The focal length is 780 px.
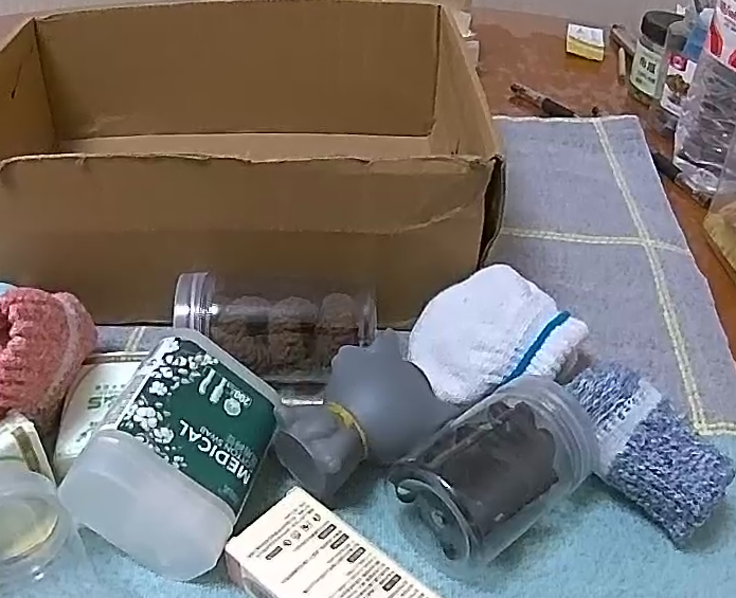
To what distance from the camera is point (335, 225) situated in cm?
35.5

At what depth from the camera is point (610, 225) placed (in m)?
0.494

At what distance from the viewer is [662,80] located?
1.964ft

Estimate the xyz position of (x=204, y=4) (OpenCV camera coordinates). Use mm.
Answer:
(-105, -201, 496)

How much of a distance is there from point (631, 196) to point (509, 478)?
309 mm

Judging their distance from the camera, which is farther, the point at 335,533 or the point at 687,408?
the point at 687,408

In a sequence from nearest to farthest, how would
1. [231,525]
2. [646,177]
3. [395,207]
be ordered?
1. [231,525]
2. [395,207]
3. [646,177]

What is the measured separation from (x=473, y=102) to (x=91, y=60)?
0.281 metres

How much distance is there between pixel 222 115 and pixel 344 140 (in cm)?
8.7

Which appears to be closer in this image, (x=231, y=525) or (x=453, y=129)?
(x=231, y=525)

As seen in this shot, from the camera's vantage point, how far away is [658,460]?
0.961 feet

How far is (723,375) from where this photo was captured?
394mm

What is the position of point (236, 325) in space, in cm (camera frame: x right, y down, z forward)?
(-5.8, 1.1, 34.9)

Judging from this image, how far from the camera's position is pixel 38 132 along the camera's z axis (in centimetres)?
51.5

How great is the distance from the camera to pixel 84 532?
0.302m

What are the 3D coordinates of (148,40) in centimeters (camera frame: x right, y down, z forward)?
(-14.5, -18.2, 50.9)

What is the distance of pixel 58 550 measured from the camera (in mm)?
285

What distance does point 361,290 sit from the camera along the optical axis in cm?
37.4

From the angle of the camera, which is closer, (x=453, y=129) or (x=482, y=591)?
(x=482, y=591)

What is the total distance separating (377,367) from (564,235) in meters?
0.206

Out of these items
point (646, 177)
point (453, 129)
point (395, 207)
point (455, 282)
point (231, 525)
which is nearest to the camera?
point (231, 525)

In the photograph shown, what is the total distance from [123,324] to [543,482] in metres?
0.231
